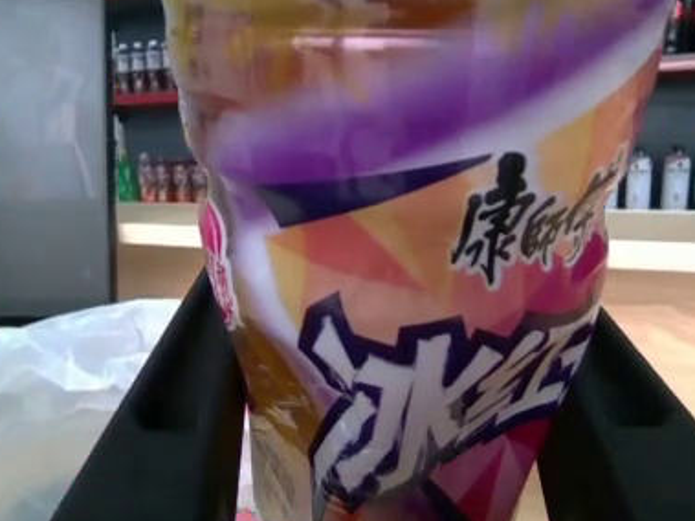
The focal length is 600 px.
deeper of the surface at <296, 351> and the surface at <61, 215> - the surface at <61, 215>
bottle pixel - <393, 233>
